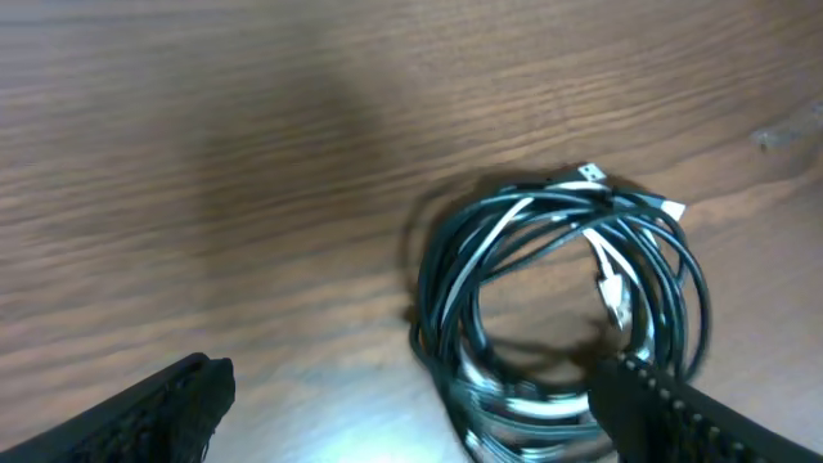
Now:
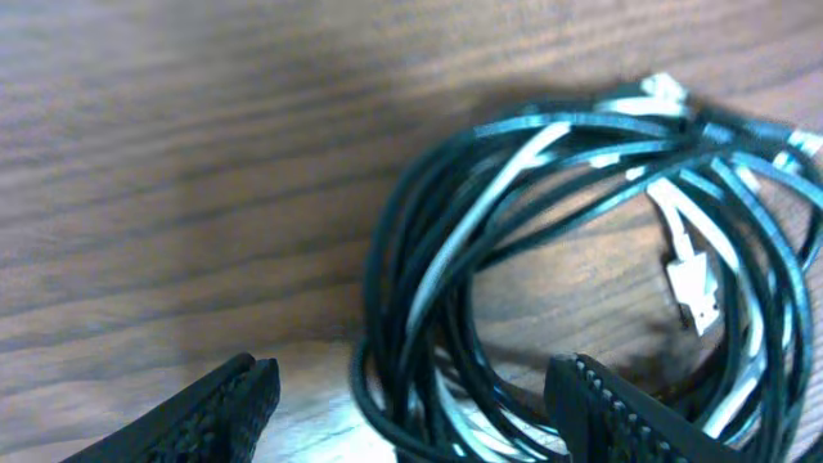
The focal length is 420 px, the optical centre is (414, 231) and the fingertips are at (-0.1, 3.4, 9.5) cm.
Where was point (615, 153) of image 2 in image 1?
[563, 213]
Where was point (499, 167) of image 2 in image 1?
[494, 223]
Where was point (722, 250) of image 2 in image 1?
[629, 272]
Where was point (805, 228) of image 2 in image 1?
[682, 259]
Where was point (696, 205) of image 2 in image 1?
[611, 244]
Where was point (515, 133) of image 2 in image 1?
[503, 202]
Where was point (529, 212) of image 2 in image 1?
[512, 249]
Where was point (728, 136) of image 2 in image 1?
[630, 203]
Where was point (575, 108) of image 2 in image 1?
[536, 188]
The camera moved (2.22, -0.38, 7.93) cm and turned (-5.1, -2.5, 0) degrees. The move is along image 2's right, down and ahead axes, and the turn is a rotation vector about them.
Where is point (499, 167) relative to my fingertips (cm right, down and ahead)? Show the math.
Same point in image 1: (494, 223)
Lens distortion: small
Without the rotation = (494, 223) rotated by (5.1, 2.5, 0) degrees = (514, 185)
Shift in y = 185 − 167 = 18 px
Pixels from centre = 185 − 231 = -46 px
Depth = (focal length × move down − pixels from centre × move ahead) / shift = (420 × (-0.38) − (-46) × 7.93) / 18 = (-159.6 − (-364.78)) / 18 = 205.18 / 18 = 11.4 cm
Right of the camera = (x − centre x) × depth / focal length = (499 − 414) × 11.4 / 420 = 2.3 cm
Down from the camera = (y − centre y) × depth / focal length = (167 − 231) × 11.4 / 420 = -1.7 cm
From the fingertips = (right, down, depth) − fingertips = (2.3, -1.7, 11.4) − (-0.1, 3.4, 9.5) = (2.4, -5.1, 1.9) cm
Would closing now pinch that exact spot? no
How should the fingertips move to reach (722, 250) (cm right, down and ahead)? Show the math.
Same point in image 1: (629, 272)
Lens distortion: small
Without the rotation = (629, 272) rotated by (5.1, 2.5, 0) degrees = (652, 235)
Shift in x = 652 − 722 = -70 px
Pixels from centre = 652 − 414 = 238 px
Depth = (focal length × move right − pixels from centre × move ahead) / shift = (420 × 2.22 − 238 × 7.93) / (-70) = (932.4 − 1887.34) / (-70) = -954.94 / (-70) = 13.6 cm
Right of the camera ≈ 10.1 cm
Down from the camera ≈ 0.6 cm
From the fingertips = (right, down, depth) − fingertips = (10.1, 0.6, 13.6) − (-0.1, 3.4, 9.5) = (10.2, -2.8, 4.1) cm
Would closing now pinch that exact spot? no
